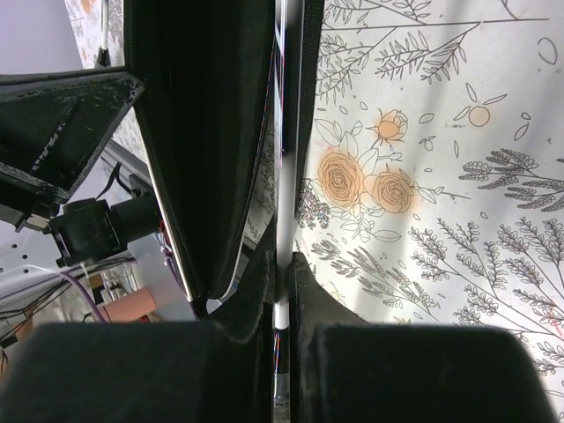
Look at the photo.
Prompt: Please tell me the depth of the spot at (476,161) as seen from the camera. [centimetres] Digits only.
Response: 16.5

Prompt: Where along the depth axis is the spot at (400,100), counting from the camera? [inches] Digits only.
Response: 7.2

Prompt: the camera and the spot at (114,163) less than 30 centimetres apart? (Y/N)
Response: N

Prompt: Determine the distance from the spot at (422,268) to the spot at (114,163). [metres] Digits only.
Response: 0.640

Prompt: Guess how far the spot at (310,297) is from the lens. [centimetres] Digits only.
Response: 9.2

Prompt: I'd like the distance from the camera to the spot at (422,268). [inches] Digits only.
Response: 8.3

